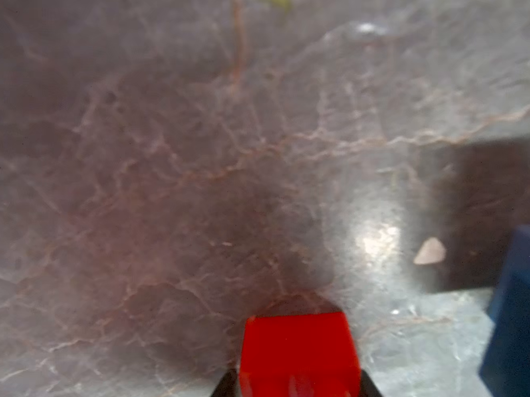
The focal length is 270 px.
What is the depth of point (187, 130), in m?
0.062
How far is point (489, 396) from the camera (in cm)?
10.7
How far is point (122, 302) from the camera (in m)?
0.080
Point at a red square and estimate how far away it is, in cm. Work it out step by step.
Location: (298, 371)
Opposite edges: (241, 390), (359, 383)
Size in pixels = sqrt((359 - 241)^2 + (390 - 383)^2) = 118 px
Real size: about 3.2 cm
Depth = focal length * real size / size in pixels = 270 * 3.2 / 118 = 7.3 cm
